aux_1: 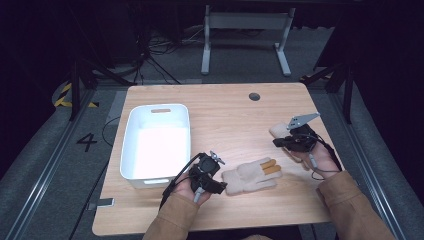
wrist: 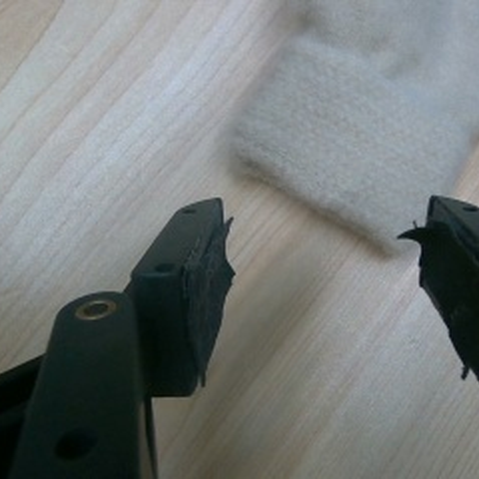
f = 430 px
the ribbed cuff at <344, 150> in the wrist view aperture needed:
7.0 cm
